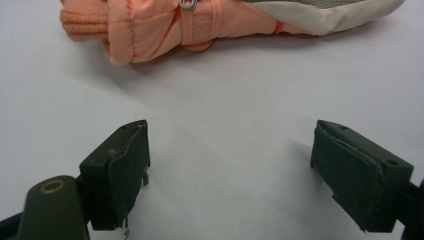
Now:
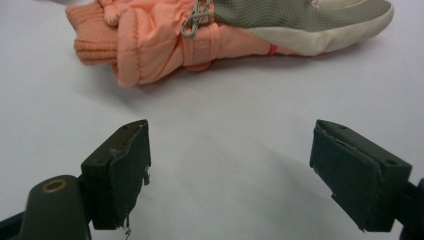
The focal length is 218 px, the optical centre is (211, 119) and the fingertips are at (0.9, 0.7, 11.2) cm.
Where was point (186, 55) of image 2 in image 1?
[185, 31]
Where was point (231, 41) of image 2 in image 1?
[234, 16]
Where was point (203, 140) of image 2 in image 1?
[204, 124]
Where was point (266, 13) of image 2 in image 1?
out of view
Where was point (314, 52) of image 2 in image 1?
[323, 31]
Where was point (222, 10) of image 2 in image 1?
out of view
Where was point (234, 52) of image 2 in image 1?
[237, 30]
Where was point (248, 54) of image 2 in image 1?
[252, 33]
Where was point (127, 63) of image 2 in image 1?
[119, 36]
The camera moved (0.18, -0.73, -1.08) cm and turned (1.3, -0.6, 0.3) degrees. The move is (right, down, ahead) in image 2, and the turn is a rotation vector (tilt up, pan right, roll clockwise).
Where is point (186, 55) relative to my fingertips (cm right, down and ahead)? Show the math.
Same point in image 1: (185, 31)
Lens distortion: small
Without the rotation = (185, 31) rotated by (-1.3, 0.6, -0.3) degrees = (187, 37)
Shift in y = 37 - 55 = -18 px
Pixels from centre = 37 - 119 = -82 px
Depth = (focal length × move down - pixels from centre × move ahead) / shift = (218 × (-0.73) - (-82) × (-1.08)) / (-18) = (-159.14 - 88.56) / (-18) = -247.7 / (-18) = 13.8 cm
Right of the camera = (x - centre x) × depth / focal length = (186 - 211) × 13.8 / 218 = -1.6 cm
Down from the camera = (y - centre y) × depth / focal length = (55 - 119) × 13.8 / 218 = -4.1 cm
Offset = (right, down, depth) - fingertips = (-1.6, -4.1, 13.8) - (0.9, 0.7, 11.2) = (-2.5, -4.8, 2.6) cm
If I closed now, would that point be between the fingertips? no
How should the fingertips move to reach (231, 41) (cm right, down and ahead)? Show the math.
Same point in image 1: (234, 16)
Lens distortion: small
Without the rotation = (234, 16) rotated by (-1.3, 0.6, -0.3) degrees = (236, 22)
Shift in y = 22 - 41 = -19 px
Pixels from centre = 22 - 119 = -97 px
Depth = (focal length × move down - pixels from centre × move ahead) / shift = (218 × (-0.73) - (-97) × (-1.08)) / (-19) = (-159.14 - 104.76) / (-19) = -263.9 / (-19) = 13.9 cm
Right of the camera = (x - centre x) × depth / focal length = (231 - 211) × 13.9 / 218 = 1.3 cm
Down from the camera = (y - centre y) × depth / focal length = (41 - 119) × 13.9 / 218 = -5.0 cm
Offset = (right, down, depth) - fingertips = (1.3, -5.0, 13.9) - (0.9, 0.7, 11.2) = (0.4, -5.7, 2.7) cm
If I closed now, would that point be between the fingertips? no
